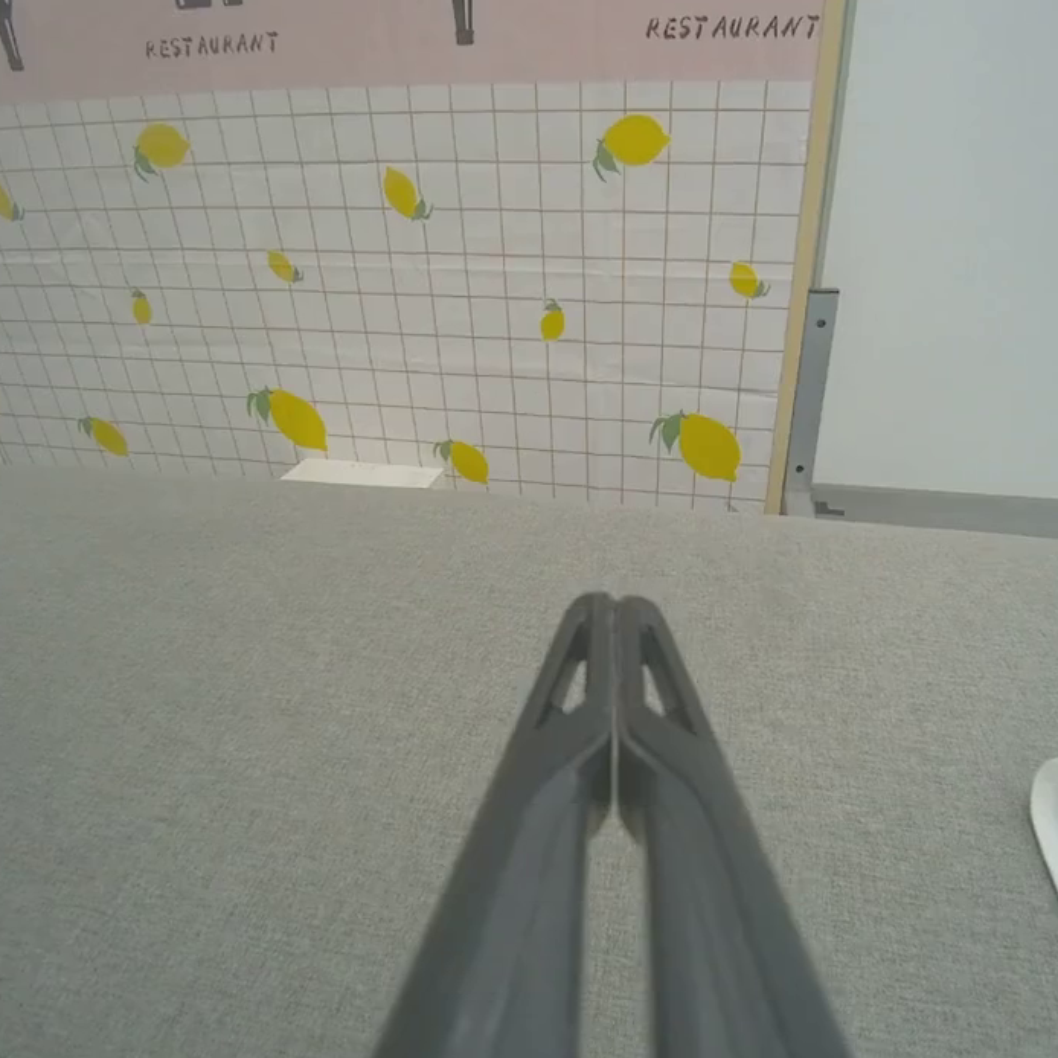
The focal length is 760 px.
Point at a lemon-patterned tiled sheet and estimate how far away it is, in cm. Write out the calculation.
Pixel: (447, 276)
Edges: (339, 87), (339, 456)
Apparent size = 456 - 87 = 369 px
Physical size ≈ 47.4 cm
Distance = focal length · physical size / apparent size = 760 · 47.4 / 369 = 97.6 cm
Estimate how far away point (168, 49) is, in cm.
87.1
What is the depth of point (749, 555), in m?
0.440
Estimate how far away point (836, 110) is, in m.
0.830
